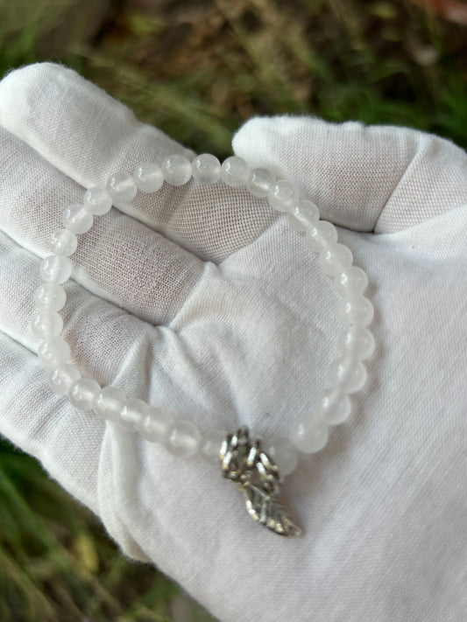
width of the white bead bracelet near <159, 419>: 6 cm
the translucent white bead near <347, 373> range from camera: 17 cm
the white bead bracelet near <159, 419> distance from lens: 17 cm
